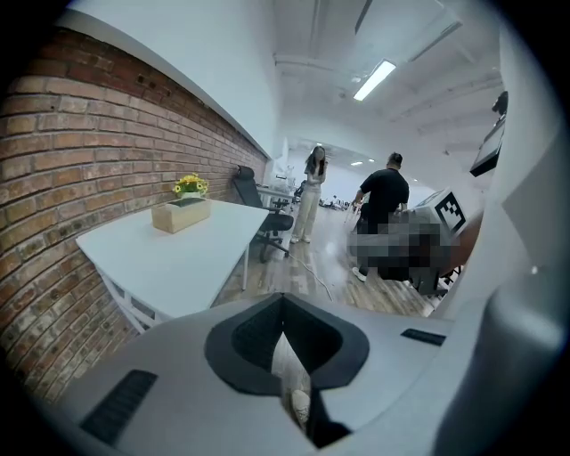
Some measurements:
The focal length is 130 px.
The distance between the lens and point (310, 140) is 3028 mm.
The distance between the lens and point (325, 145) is 3217 mm.
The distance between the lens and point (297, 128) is 2901 mm.
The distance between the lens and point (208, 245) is 381 mm.
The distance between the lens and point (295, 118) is 2774 mm.
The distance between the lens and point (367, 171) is 4142 mm.
